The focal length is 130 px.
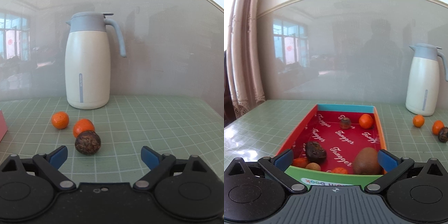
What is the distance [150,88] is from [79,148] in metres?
0.38

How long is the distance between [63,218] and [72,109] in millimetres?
337

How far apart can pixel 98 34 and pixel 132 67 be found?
0.651ft

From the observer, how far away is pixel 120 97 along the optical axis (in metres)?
0.44

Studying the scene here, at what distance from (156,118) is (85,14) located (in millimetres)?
326

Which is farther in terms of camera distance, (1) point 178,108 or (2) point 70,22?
(1) point 178,108

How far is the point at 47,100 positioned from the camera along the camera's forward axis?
0.40m

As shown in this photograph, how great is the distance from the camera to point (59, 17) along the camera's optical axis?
32.1 centimetres

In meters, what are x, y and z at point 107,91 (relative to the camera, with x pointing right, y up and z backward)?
(-0.011, 0.060, -0.366)

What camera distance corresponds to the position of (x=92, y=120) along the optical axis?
30.8 cm

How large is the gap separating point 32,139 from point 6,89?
0.35 meters

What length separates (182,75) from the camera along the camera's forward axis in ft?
1.55

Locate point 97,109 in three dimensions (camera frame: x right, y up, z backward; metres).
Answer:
(-0.040, 0.009, -0.359)

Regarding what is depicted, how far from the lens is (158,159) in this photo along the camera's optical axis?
9.3 centimetres

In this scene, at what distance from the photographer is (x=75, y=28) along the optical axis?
0.868ft

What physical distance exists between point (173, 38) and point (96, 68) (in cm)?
34.2

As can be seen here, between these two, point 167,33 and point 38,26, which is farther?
point 167,33

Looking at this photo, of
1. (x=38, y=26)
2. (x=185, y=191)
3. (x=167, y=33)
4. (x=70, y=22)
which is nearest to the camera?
(x=185, y=191)

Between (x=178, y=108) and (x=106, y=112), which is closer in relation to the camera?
(x=106, y=112)

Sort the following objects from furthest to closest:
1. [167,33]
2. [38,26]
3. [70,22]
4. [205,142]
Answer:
1. [167,33]
2. [38,26]
3. [70,22]
4. [205,142]

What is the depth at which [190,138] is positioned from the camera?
0.863 ft

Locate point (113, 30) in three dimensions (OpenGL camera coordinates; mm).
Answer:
(9, 273, -369)

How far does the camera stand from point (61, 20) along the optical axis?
1.077ft
